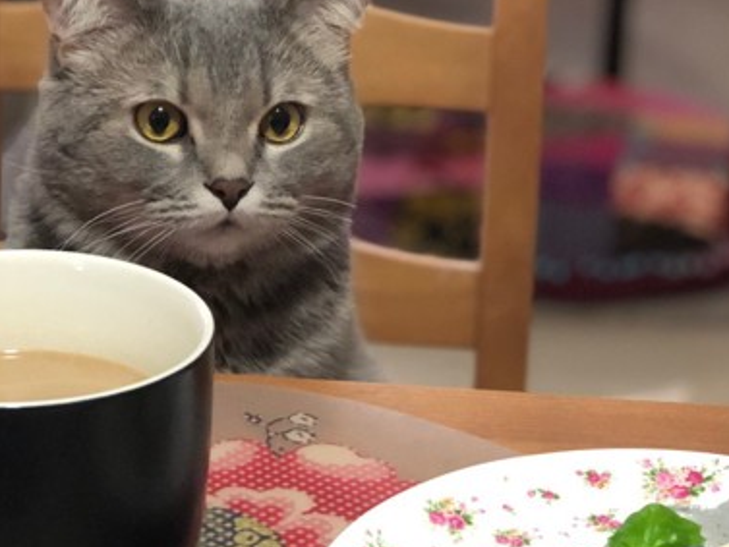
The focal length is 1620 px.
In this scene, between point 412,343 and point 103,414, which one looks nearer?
point 103,414

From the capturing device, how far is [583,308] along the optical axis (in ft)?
7.03

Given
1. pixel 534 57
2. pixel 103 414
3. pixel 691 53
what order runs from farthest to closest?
pixel 691 53 > pixel 534 57 > pixel 103 414

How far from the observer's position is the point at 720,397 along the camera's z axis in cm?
187

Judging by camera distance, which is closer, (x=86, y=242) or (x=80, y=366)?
(x=80, y=366)

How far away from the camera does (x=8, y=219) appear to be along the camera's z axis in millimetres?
847

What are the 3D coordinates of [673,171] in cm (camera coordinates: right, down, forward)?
(46, -15, 239)

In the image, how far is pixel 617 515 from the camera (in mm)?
592

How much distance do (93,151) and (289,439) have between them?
0.19 meters

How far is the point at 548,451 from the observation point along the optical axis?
66cm

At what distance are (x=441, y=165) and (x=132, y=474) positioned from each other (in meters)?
1.82

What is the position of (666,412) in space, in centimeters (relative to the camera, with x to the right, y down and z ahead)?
(13, 6, 70)

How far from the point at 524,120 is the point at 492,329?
0.42ft

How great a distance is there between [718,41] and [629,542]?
2.43 meters

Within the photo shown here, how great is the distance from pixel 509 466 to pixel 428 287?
0.39m

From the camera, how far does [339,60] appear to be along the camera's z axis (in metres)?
0.80

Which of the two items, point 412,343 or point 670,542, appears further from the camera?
point 412,343

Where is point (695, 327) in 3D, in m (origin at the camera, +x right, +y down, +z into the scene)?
(0.43, 0.07, 2.12)

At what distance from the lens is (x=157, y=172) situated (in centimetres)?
76

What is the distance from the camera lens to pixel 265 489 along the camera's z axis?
63cm

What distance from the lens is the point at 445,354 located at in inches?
39.9

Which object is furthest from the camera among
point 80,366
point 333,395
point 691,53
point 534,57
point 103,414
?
point 691,53

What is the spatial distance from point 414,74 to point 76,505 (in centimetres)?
55
